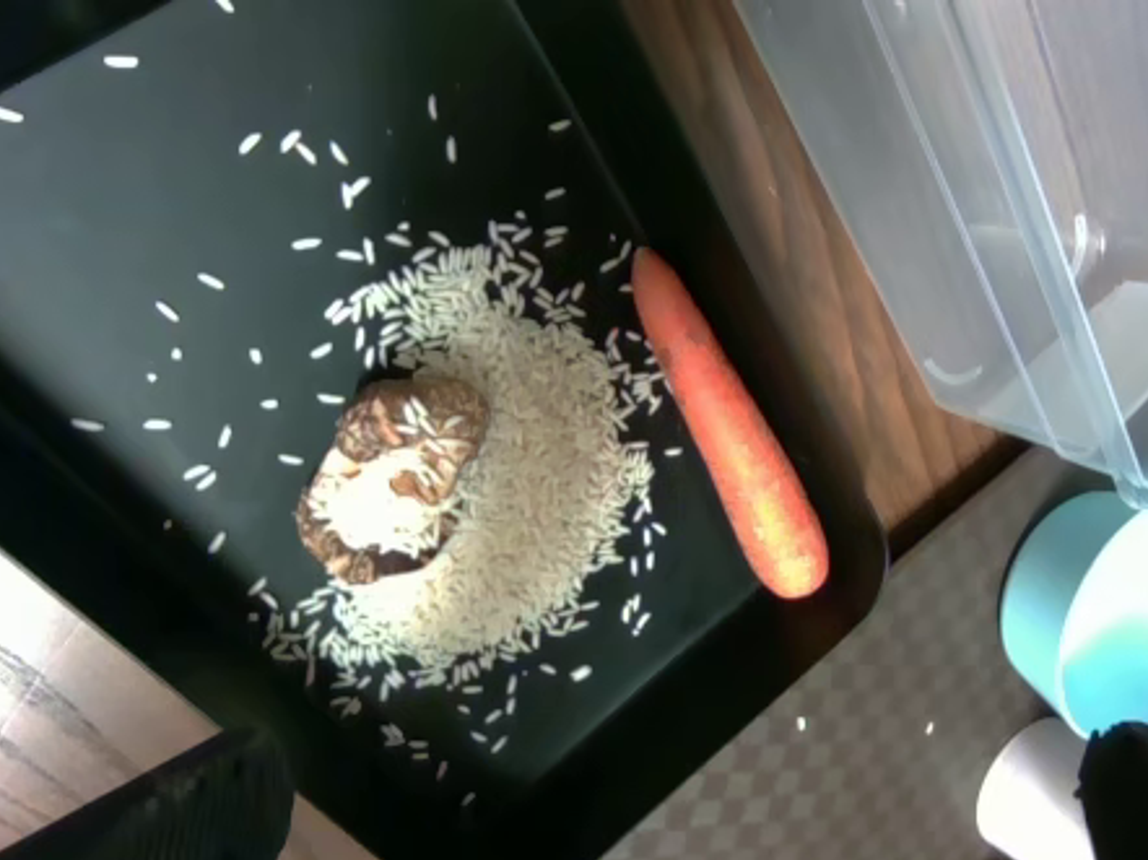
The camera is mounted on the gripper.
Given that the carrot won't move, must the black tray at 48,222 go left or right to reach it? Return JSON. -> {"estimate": "right"}
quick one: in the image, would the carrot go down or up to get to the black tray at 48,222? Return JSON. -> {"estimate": "up"}
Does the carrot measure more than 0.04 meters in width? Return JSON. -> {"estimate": false}
